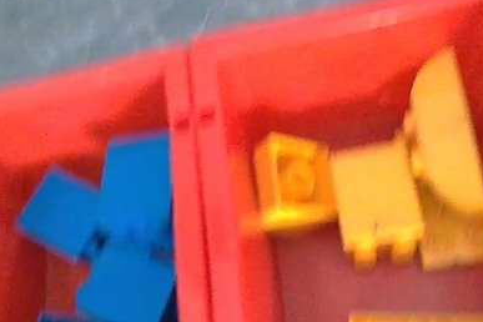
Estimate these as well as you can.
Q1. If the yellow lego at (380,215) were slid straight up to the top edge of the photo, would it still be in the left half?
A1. No.

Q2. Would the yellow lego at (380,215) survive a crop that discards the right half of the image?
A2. No.

